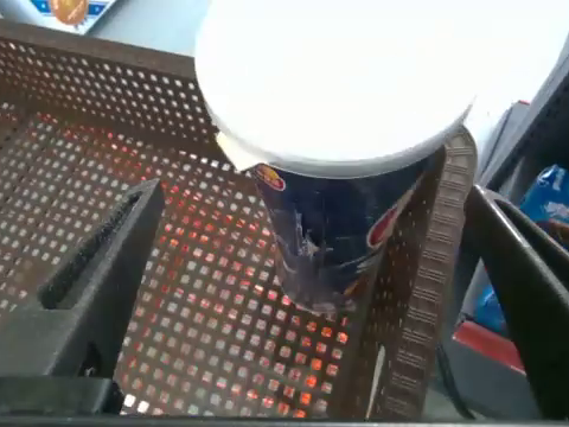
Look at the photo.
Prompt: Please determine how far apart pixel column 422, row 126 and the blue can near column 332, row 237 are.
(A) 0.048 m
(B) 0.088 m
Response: (A)

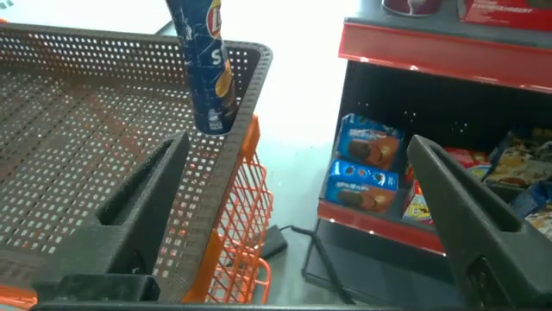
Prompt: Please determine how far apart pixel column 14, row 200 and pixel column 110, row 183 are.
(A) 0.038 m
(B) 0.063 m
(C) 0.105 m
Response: (C)

